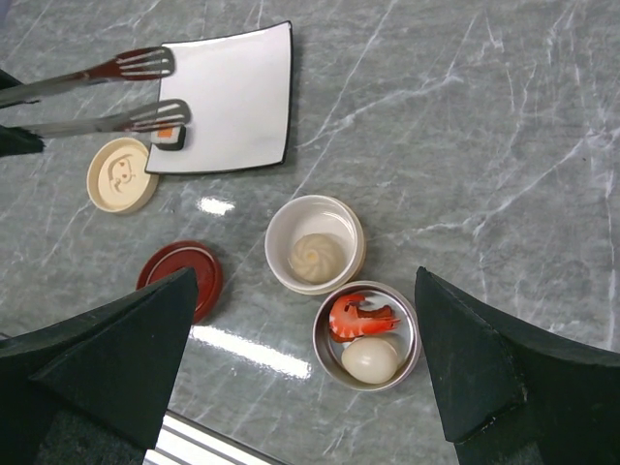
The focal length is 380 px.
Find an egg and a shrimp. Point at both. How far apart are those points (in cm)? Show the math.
Egg: pixel (371, 358), depth ≈ 40.1 cm
Shrimp: pixel (350, 322), depth ≈ 41.2 cm
Gap in the image plane ≈ 4.2 cm
Depth gap = 41.2 − 40.1 = 1.1 cm
Straight-line distance = √(gap in the image plane² + depth gap²) = √(4.2² + 1.1²) = 4.3 cm
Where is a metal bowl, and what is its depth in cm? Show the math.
Position in the image: (380, 294)
Edge pixels: (367, 281), (367, 390)
Size in pixels = 390 − 281 = 109 px
Actual size ≈ 11.5 cm
Depth = focal length × actual size / size in pixels = 380 × 11.5 / 109 = 40.1 cm
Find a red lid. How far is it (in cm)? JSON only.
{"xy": [181, 254], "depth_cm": 51.9}
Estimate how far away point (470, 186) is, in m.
0.45
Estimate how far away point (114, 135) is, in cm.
61.1
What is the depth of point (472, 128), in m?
0.46
